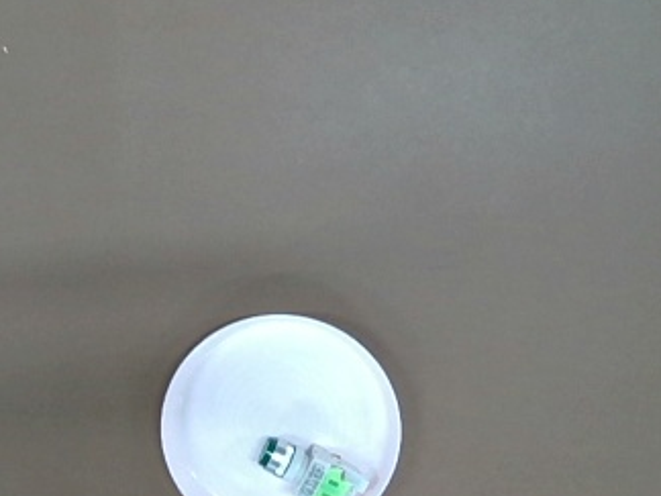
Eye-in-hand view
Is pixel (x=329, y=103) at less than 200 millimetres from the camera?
no

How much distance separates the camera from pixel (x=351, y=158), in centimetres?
59.9

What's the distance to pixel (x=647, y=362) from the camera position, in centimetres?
62.2

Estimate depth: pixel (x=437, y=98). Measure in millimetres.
596

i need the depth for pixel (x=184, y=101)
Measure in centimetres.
59.0

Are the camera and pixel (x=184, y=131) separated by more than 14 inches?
yes

